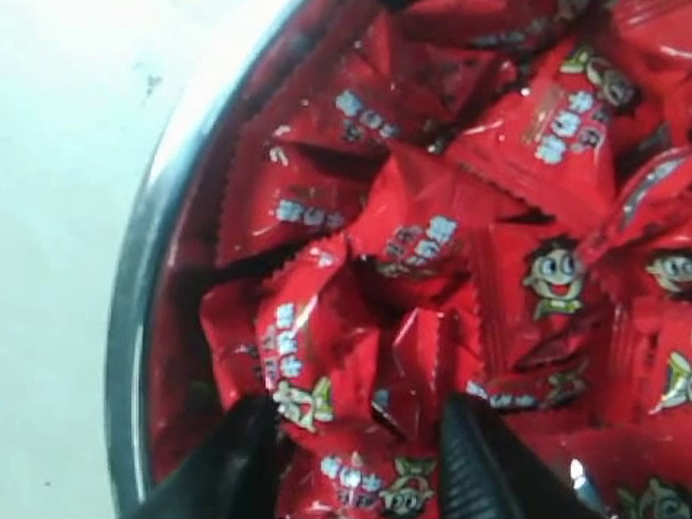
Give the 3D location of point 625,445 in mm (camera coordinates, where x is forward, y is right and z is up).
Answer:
(139, 54, -36)

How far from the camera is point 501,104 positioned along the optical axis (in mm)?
132

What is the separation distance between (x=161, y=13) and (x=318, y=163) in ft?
0.197

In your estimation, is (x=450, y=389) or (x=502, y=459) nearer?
(x=502, y=459)

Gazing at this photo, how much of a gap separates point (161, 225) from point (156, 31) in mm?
56

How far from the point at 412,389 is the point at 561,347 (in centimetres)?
3.1

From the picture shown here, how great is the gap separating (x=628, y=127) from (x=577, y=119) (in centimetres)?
1.1

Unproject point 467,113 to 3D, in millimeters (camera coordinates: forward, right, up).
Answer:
(133, 23, 27)

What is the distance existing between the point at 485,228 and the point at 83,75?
10.6cm

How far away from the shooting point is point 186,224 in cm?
13.7

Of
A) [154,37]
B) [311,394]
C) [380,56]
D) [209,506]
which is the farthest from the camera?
[154,37]

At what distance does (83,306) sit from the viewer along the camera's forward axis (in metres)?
0.188

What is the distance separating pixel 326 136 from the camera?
0.130 m

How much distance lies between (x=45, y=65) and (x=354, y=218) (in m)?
0.090

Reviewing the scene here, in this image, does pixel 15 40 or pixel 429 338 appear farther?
pixel 15 40

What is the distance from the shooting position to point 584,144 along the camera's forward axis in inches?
4.98

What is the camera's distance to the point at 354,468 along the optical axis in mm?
153

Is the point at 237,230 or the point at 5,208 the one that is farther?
the point at 5,208

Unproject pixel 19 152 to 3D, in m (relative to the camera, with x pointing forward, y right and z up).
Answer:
(0.184, -0.082, 0.027)

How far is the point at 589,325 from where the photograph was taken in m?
0.137

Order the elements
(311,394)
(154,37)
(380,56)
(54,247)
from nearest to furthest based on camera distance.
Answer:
(380,56) < (311,394) < (154,37) < (54,247)

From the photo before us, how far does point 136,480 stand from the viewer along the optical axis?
148 mm

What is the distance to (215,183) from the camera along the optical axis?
0.442 ft
